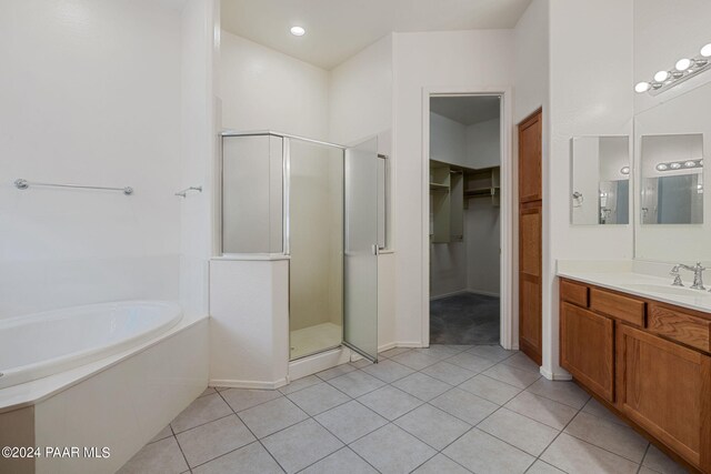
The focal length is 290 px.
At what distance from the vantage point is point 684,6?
6.14 feet

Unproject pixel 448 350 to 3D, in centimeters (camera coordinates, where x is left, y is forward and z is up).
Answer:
(-89, 282, -109)

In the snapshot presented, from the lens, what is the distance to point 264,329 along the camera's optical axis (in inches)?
83.7

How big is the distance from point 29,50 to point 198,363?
7.85ft

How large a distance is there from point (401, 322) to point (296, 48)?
3067 millimetres

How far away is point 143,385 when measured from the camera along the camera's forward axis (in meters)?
1.56

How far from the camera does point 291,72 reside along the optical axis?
3.30 metres

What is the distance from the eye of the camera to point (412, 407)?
189 cm

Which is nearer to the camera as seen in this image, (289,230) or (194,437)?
(194,437)

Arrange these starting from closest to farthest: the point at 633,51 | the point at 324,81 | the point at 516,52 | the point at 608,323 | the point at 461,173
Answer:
1. the point at 608,323
2. the point at 633,51
3. the point at 516,52
4. the point at 324,81
5. the point at 461,173

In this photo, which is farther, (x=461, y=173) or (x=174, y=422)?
(x=461, y=173)

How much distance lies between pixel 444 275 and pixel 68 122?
196 inches

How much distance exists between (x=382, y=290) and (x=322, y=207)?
3.56ft

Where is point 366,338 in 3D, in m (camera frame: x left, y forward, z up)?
(-0.09, 2.48, -0.85)

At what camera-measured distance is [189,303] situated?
93.7 inches

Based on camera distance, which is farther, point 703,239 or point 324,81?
point 324,81

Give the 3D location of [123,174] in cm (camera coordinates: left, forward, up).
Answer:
(183, 232, 49)

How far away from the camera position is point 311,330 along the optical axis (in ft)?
10.3

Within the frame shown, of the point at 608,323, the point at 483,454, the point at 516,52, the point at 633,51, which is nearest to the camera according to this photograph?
the point at 483,454

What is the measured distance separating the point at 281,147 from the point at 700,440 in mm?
2790

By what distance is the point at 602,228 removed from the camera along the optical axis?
87.4 inches

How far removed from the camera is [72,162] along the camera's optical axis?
83.7 inches

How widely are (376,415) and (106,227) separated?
239cm
